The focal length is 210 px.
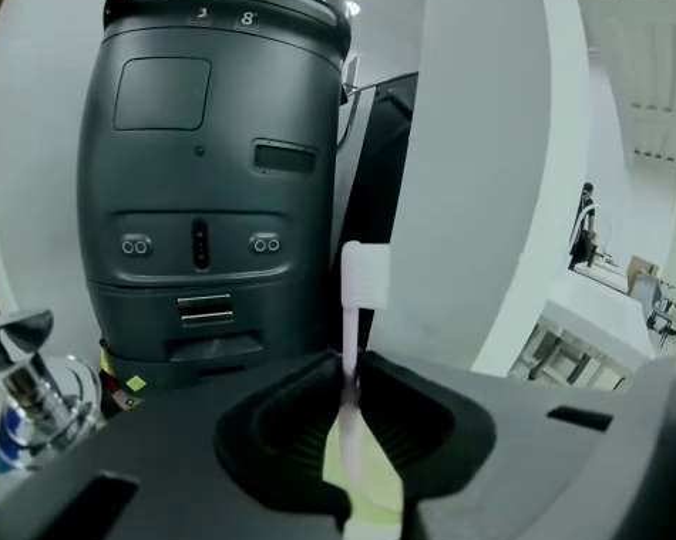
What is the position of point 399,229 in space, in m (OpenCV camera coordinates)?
(0.118, -0.078, 0.395)

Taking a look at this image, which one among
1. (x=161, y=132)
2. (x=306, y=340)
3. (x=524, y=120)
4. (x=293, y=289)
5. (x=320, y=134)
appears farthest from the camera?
(x=306, y=340)

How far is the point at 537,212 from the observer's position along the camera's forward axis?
0.543 ft

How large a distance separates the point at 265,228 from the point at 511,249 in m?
0.39

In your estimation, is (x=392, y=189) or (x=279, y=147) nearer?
(x=279, y=147)

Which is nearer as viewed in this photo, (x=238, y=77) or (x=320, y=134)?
(x=238, y=77)

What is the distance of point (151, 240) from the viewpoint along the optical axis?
0.31 meters

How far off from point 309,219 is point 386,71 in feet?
22.18

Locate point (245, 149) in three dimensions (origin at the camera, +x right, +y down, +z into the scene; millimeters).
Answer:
(-161, -202, 316)

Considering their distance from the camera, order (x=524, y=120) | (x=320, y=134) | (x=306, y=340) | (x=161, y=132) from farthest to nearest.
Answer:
(x=306, y=340)
(x=320, y=134)
(x=161, y=132)
(x=524, y=120)

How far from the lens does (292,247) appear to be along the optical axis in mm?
436

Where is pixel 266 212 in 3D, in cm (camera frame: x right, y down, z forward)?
(-13.4, -10.6, 38.0)

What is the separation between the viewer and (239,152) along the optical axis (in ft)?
1.03

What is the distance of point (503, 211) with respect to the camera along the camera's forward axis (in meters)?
0.20

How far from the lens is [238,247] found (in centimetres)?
37.9

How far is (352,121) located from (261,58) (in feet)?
1.55

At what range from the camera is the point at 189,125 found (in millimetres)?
260

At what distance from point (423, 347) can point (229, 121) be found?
50.2 centimetres

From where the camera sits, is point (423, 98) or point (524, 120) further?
point (423, 98)

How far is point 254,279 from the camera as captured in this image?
0.41m

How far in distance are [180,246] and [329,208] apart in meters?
0.31

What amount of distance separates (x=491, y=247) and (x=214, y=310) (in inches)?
18.82

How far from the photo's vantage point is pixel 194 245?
1.121 ft
